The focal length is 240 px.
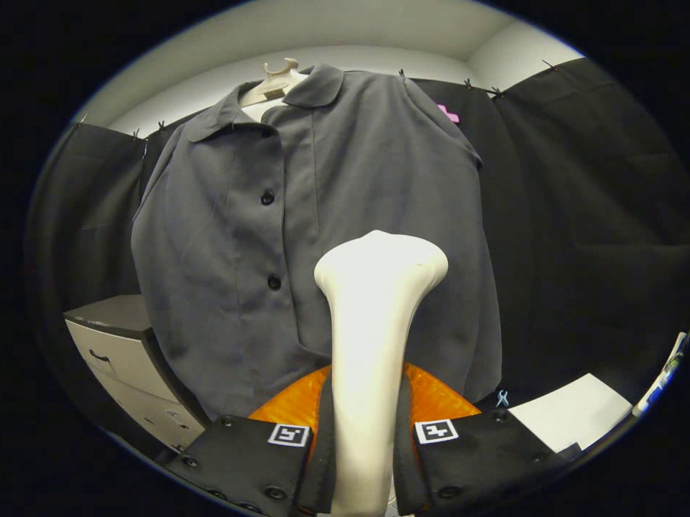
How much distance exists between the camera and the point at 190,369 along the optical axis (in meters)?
0.221

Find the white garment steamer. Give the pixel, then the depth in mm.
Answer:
[376,316], 119 mm

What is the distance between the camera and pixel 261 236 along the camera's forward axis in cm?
22.8

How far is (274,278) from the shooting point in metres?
0.230

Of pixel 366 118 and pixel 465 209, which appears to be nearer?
pixel 465 209

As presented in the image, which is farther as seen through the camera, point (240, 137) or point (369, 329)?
point (240, 137)

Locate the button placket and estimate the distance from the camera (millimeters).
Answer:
(272,240), 226 millimeters

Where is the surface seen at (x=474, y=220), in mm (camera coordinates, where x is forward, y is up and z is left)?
(187, 41, -116)

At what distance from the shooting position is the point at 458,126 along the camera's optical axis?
844mm

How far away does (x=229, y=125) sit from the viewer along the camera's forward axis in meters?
0.233

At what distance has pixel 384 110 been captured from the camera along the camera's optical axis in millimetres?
232

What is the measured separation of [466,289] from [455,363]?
8.5 centimetres

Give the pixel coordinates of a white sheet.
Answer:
[570, 416]

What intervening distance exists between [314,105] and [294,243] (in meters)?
0.203

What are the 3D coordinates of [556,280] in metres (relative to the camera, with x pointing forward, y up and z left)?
(0.694, -0.095, -0.894)

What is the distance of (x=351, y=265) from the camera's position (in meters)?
0.142

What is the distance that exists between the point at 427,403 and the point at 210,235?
0.267m

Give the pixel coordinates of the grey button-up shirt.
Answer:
(322, 237)

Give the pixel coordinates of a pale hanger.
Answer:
(275, 80)

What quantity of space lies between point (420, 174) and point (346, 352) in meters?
0.201

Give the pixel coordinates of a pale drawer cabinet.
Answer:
(128, 359)

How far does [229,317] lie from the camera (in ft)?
0.761

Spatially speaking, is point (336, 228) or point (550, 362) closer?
point (336, 228)
